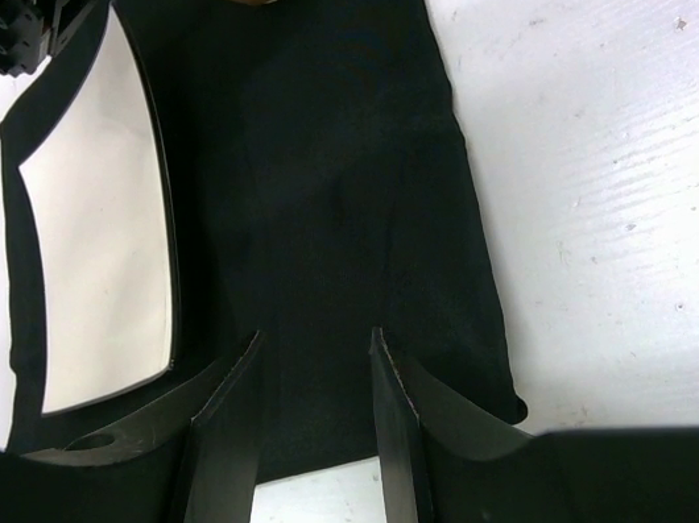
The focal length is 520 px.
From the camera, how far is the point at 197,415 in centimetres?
8.5

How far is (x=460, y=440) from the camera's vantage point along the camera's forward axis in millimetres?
72

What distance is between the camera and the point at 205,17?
0.995 ft

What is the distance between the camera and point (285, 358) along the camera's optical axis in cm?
24.9

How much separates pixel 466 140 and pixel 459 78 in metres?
0.026

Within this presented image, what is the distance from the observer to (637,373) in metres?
0.166

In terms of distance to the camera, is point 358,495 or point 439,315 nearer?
point 439,315

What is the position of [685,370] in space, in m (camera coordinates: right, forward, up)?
(0.102, 0.158, -0.033)

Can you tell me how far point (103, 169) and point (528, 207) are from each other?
0.267 metres

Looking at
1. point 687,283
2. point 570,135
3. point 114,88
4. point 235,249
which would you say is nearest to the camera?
point 687,283

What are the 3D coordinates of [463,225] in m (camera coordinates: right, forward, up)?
(0.042, 0.195, 0.013)

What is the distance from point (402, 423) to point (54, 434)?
398 millimetres

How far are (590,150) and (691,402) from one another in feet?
0.281

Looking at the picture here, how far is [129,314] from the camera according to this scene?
0.987 feet

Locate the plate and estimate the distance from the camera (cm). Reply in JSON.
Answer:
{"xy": [98, 218], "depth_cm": 33.8}

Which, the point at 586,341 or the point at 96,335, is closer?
the point at 586,341

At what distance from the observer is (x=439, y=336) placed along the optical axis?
19.5cm

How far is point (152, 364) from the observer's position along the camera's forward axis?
0.886 feet
